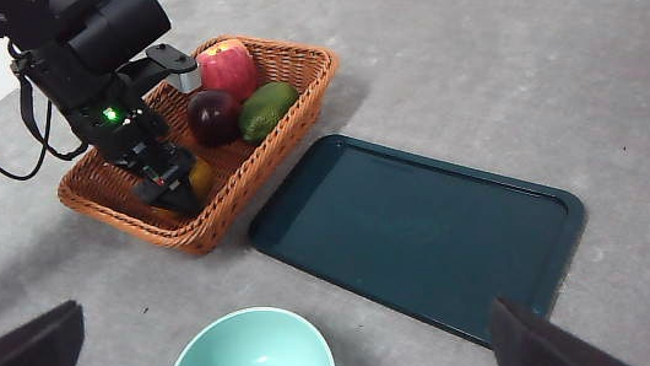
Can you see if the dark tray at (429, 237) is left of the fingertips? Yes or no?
No
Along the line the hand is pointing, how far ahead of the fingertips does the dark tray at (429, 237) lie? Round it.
33 centimetres ahead.
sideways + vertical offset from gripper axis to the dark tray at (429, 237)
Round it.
Move the gripper 13 centimetres right and 15 centimetres down.
